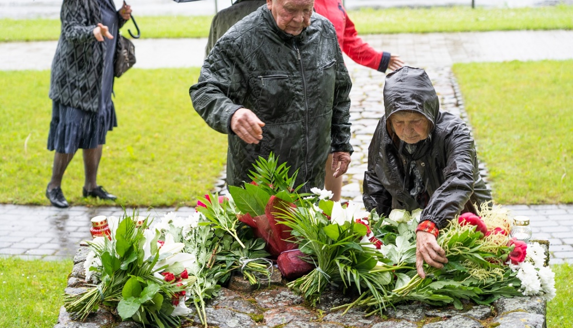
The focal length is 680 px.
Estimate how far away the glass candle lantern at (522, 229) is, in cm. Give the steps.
Opposite edges: (525, 216), (525, 242)
True span ≈ 13.2 cm
Span in the image = 242 - 216 = 26 px
Distance from the camera = focal length · true span / span in the image = 680 · 13.2 / 26 = 345.2 cm
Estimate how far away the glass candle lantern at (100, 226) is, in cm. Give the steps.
Opposite edges: (100, 215), (100, 236)
True span ≈ 10.4 cm
Span in the image = 236 - 215 = 21 px
Distance from the camera = focal length · true span / span in the image = 680 · 10.4 / 21 = 336.8 cm
